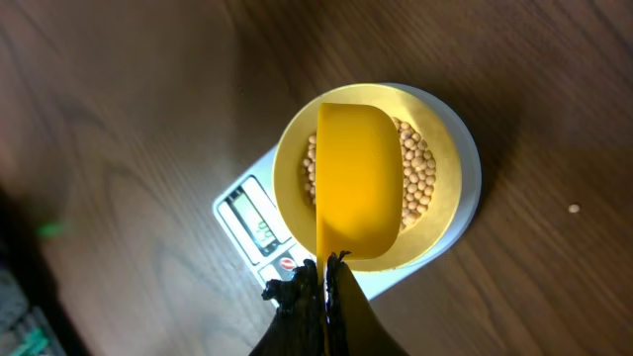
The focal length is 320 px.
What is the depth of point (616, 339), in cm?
23.3
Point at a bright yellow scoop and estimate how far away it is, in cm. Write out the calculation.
Position in the image: (359, 154)
Opposite edges: (359, 105), (359, 258)
Span in pixels = 258 - 105 = 153 px
True span: about 5.7 cm
Depth = focal length * true span / span in pixels = 320 * 5.7 / 153 = 11.9 cm
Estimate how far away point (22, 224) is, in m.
0.41
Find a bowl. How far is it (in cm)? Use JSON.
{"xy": [403, 107], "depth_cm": 20.8}
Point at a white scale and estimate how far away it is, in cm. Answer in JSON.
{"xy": [247, 214], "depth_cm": 29.6}
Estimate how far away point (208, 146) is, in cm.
32.7
